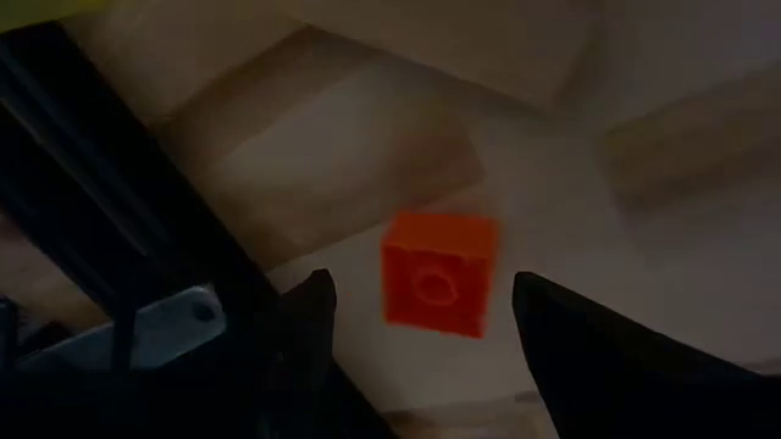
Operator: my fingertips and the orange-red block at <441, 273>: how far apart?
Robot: 0.6 cm
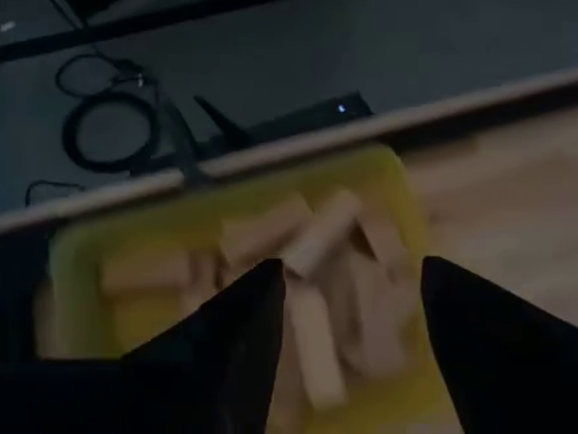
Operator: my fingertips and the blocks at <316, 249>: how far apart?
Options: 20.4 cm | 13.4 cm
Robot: 20.4 cm
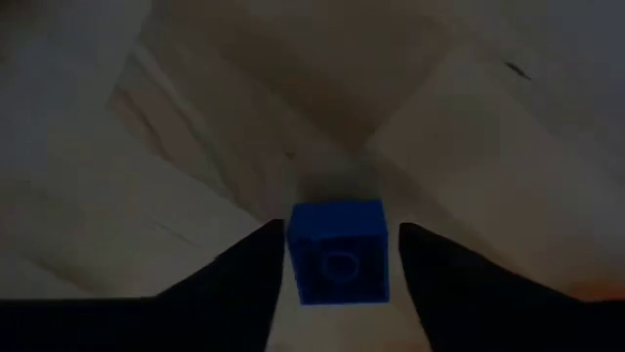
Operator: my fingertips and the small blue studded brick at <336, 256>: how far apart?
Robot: 0.9 cm
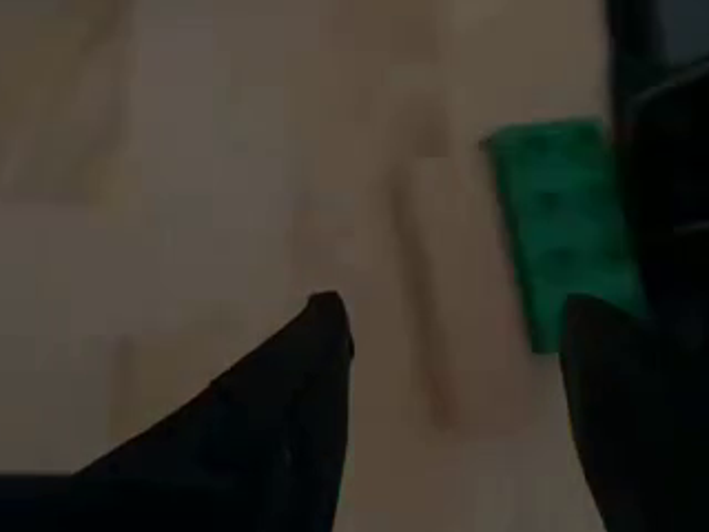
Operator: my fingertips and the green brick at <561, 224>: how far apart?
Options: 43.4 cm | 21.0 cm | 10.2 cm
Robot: 10.2 cm
